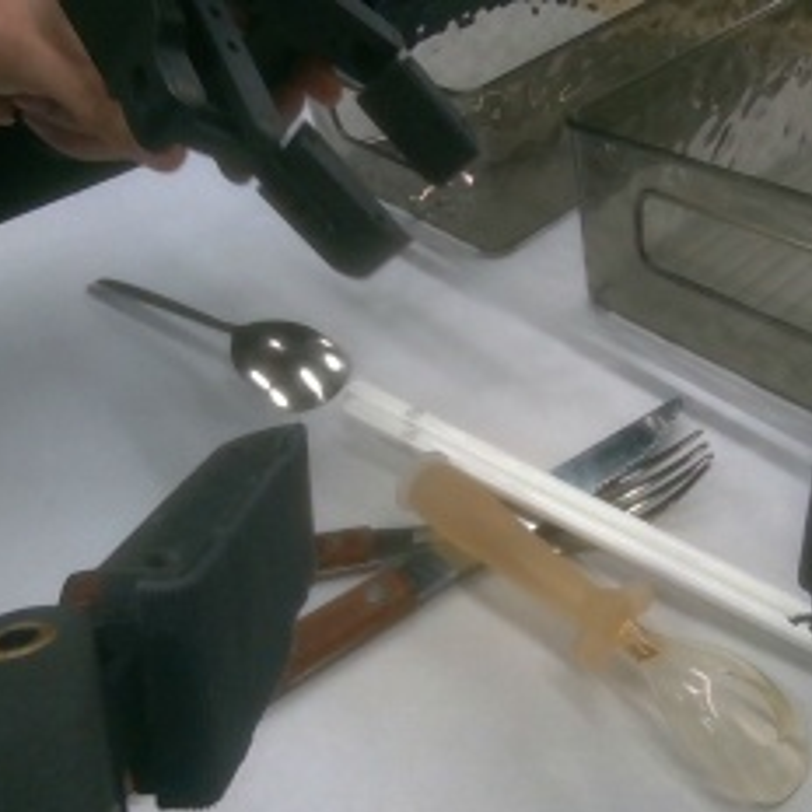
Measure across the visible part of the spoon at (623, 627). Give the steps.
Actual size ≈ 12.5 cm
Opposite edges: (439, 460), (796, 785)
Size in pixels = √((796 - 439)² + (785 - 460)²) = 483 px
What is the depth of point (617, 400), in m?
0.268
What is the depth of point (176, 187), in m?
0.452
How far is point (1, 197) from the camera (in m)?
1.055
